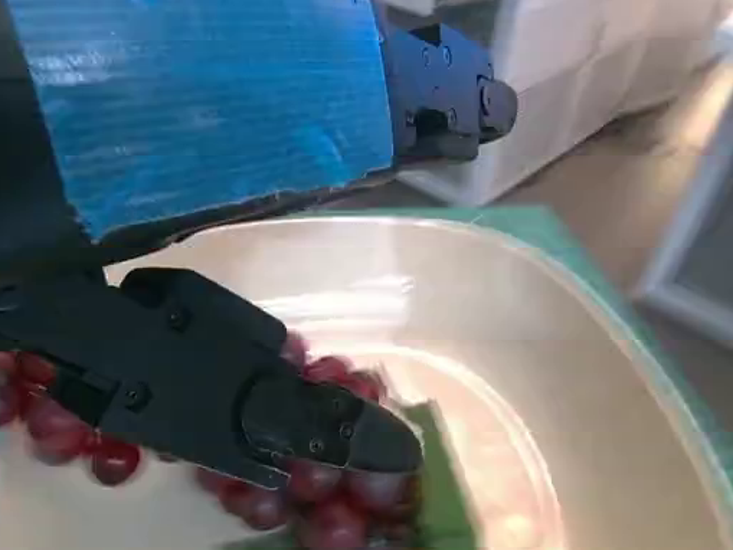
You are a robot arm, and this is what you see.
Between the grapes @ column 318, row 503 and pixel column 419, row 317, how far is it?
A) 8 in
B) 6 in
B) 6 in
The plate @ column 596, row 380 is less than 4 in from camera, true?
A) Yes
B) No
B) No
Let me check the distance from pixel column 575, row 19 to the plate @ column 596, row 380.
A) 65 in
B) 106 in
A) 65 in
If I'm looking through this camera, how far away is pixel column 419, row 317?
A) 17 in
B) 12 in
B) 12 in
